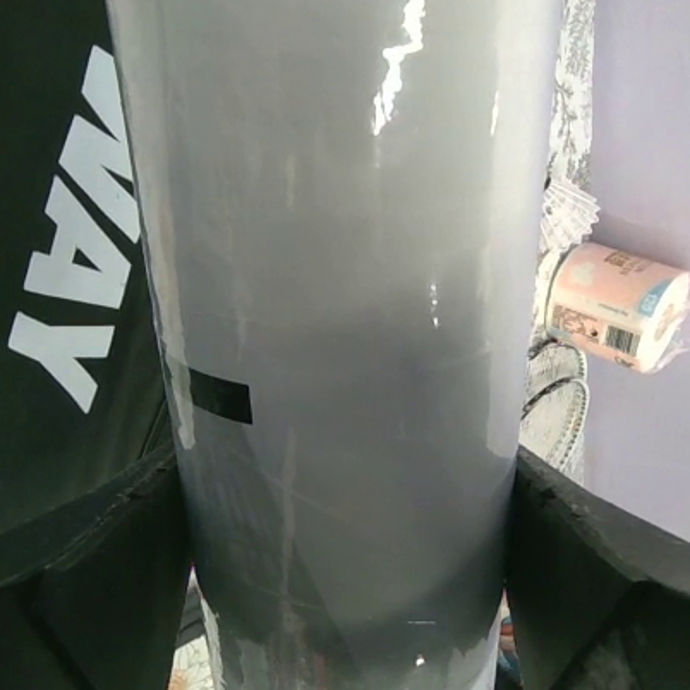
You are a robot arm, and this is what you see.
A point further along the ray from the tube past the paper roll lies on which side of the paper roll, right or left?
Right
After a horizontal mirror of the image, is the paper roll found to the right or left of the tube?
Left
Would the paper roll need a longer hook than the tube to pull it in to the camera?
Yes
